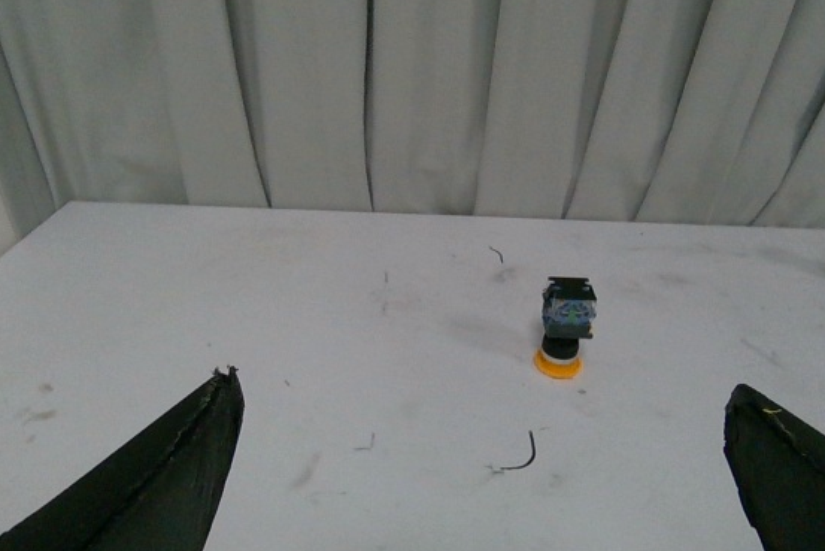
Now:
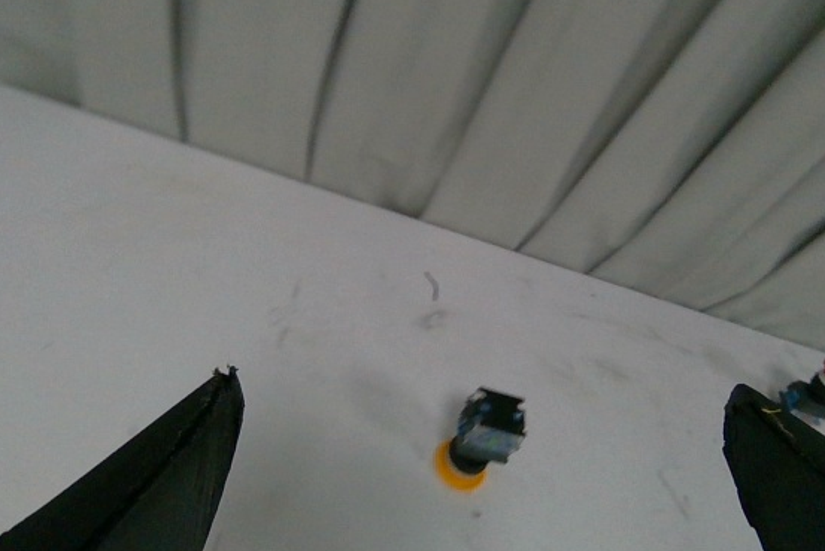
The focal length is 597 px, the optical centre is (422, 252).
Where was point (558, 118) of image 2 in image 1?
[553, 82]
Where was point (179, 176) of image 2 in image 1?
[273, 229]
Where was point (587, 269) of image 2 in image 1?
[630, 216]
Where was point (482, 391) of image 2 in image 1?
[551, 280]
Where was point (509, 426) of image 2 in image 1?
[581, 295]
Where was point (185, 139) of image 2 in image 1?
[271, 204]
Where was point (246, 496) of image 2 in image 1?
[387, 408]
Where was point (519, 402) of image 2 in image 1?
[586, 280]
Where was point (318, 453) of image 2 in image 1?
[436, 374]
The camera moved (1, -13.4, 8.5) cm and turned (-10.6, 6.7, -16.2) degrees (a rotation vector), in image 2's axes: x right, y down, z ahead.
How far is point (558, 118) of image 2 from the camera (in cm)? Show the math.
Match in image 1: (553, 82)
Lens distortion: small
Corrected for the turn = (553, 82) rotated by (10.6, -6.7, 16.2) degrees = (548, -2)
Shift in y = -2 - 118 = -120 px
Pixels from centre = -2 - 252 = -254 px
Depth = (focal length * move down - pixels from centre * move ahead) / shift = (597 * (-13.4) - (-254) * 8.5) / (-120) = (-7999.8 - (-2159)) / (-120) = -5840.8 / (-120) = 48.7 cm
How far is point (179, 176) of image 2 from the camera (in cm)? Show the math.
Match in image 1: (273, 229)
Lens distortion: small
Corrected for the turn = (273, 229) rotated by (10.6, -6.7, 16.2) degrees = (221, 60)
Shift in y = 60 - 176 = -116 px
Pixels from centre = 60 - 252 = -192 px
Depth = (focal length * move down - pixels from centre * move ahead) / shift = (597 * (-13.4) - (-192) * 8.5) / (-116) = (-7999.8 - (-1632)) / (-116) = -6367.8 / (-116) = 54.9 cm
